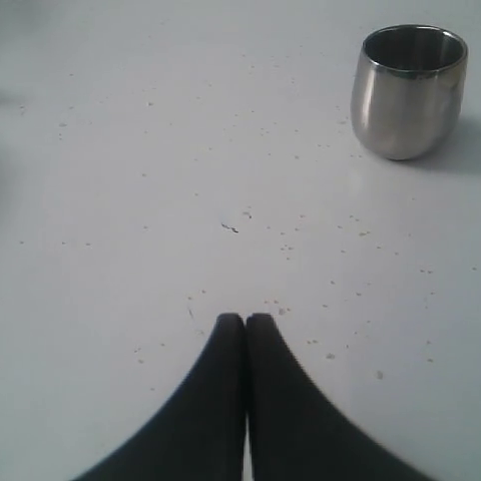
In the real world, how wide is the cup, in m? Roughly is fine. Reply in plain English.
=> The cup measures 0.07 meters across.
